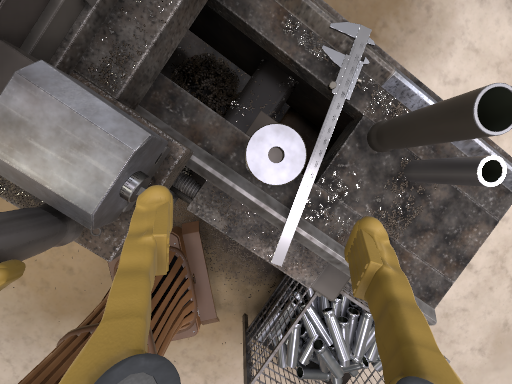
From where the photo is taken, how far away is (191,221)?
4.168 feet

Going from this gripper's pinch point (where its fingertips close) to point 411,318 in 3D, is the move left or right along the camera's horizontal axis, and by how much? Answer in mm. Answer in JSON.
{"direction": "right", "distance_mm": 47}

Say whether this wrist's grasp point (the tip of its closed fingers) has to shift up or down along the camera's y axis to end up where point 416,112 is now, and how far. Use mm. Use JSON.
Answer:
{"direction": "up", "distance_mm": 121}

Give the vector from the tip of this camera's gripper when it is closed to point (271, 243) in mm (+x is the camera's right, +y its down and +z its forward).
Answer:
(27, 86, 331)

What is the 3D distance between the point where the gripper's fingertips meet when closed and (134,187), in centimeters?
16.2

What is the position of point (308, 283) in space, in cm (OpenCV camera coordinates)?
(10.9, 18.9, 48.0)

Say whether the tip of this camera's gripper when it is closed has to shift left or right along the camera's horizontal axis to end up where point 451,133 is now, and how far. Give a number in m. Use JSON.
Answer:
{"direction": "right", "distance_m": 0.209}

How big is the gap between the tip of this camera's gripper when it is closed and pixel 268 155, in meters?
0.084

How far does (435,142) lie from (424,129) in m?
0.023

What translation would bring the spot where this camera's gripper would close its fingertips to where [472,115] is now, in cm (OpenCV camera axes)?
(20.4, -9.1, 8.9)

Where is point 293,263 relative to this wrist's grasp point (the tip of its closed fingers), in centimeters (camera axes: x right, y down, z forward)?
(7.2, 12.9, 33.9)

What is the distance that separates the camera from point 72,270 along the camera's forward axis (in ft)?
4.098

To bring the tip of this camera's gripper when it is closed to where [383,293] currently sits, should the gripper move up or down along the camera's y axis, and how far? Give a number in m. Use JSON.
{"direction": "down", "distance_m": 0.022}

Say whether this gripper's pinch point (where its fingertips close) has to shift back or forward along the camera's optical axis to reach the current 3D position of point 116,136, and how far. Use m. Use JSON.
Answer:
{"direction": "forward", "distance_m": 0.077}

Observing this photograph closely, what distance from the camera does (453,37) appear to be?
4.203 feet

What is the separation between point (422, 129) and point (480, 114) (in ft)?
0.177

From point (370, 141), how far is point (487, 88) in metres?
0.177

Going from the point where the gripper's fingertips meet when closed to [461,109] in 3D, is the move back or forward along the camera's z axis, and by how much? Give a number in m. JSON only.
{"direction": "forward", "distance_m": 0.099}

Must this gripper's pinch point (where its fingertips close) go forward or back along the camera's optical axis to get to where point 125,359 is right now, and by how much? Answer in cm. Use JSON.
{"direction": "back", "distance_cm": 8.4}

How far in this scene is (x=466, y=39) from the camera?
128.7cm
